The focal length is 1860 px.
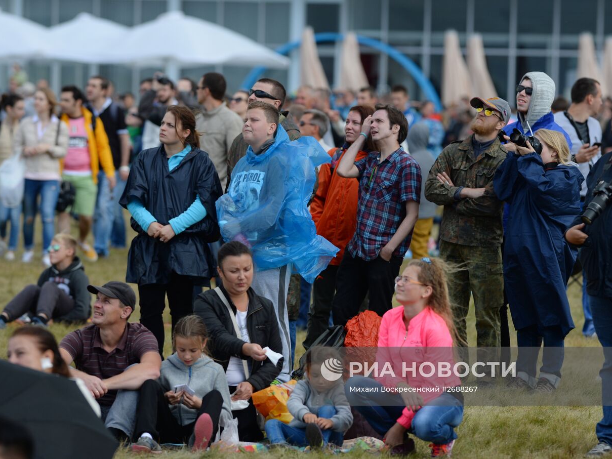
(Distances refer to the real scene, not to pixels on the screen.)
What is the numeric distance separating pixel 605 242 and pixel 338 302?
3.75 metres

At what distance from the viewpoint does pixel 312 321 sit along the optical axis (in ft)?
49.8

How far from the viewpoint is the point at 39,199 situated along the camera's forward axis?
25.6 meters

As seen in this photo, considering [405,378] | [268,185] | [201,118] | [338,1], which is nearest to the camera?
[405,378]

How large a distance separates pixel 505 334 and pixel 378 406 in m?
3.81

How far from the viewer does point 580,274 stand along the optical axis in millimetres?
21366

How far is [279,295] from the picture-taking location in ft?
43.0

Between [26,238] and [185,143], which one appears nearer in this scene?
[185,143]

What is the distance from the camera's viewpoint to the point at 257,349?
37.5 feet

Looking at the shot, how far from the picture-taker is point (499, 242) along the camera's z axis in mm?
13566

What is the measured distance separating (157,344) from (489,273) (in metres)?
3.02

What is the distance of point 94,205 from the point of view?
25.0m

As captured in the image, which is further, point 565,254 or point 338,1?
point 338,1

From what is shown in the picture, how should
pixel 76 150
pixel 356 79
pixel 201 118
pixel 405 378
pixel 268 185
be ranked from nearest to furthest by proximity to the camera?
pixel 405 378 → pixel 268 185 → pixel 201 118 → pixel 76 150 → pixel 356 79

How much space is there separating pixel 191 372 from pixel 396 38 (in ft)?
171

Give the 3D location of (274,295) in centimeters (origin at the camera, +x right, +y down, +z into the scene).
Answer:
(-22, 47, 1307)

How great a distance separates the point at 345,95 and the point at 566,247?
2255cm

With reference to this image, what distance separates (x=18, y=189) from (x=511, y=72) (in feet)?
131

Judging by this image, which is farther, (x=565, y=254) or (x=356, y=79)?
(x=356, y=79)

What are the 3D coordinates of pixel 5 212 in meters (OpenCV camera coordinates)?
(-4.00, -0.22, 24.75)

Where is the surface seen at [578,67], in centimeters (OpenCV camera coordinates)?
(777, -463, 5282)

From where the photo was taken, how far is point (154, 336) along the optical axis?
11.7 meters

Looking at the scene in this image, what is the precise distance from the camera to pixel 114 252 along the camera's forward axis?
26164 mm
